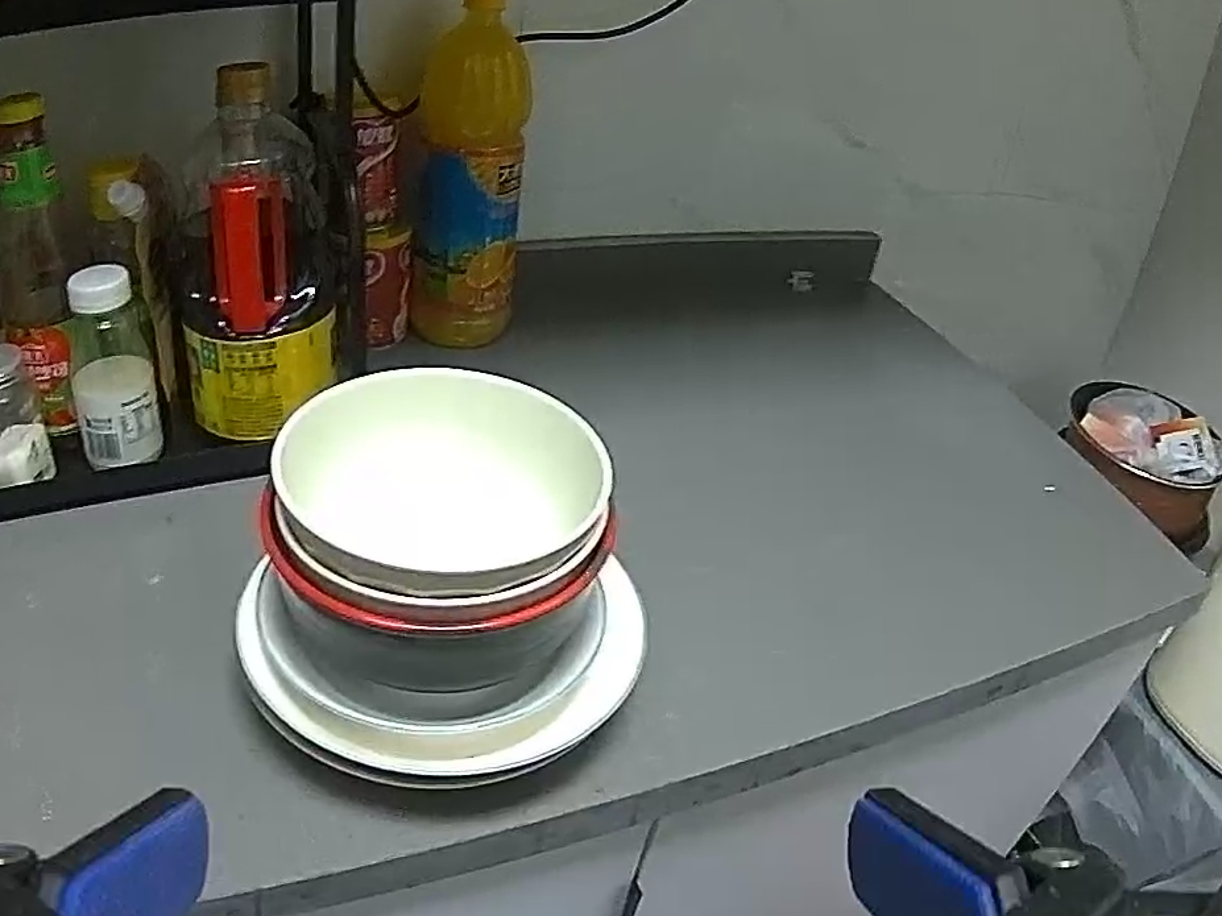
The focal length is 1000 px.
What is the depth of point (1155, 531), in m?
0.680
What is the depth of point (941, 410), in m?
0.776
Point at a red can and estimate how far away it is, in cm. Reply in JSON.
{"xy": [392, 240], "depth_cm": 69.9}
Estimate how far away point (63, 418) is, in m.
0.594
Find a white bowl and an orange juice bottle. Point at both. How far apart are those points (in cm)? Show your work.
White bowl: pixel (435, 484), depth: about 47.8 cm
Orange juice bottle: pixel (479, 96), depth: about 63.2 cm
Offset across the image: about 28.2 cm
Depth offset = 63.2 - 47.8 = 15.4 cm
Total distance = sqrt(offset across the image^2 + depth offset^2) = sqrt(28.2^2 + 15.4^2) = 32.1 cm
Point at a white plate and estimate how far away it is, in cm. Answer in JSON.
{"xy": [589, 704], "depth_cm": 45.4}
